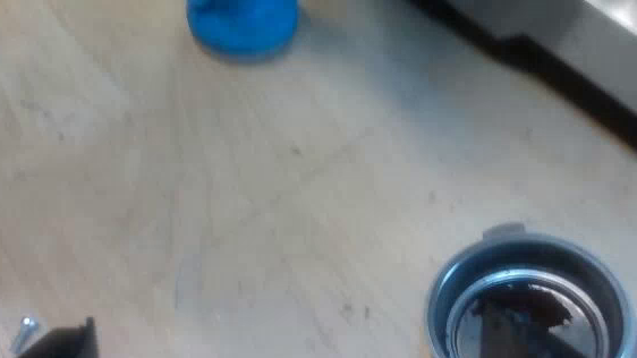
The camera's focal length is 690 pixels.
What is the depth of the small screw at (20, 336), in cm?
23.6
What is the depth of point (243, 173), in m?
0.28
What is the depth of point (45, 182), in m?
0.29
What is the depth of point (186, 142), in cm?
29.4
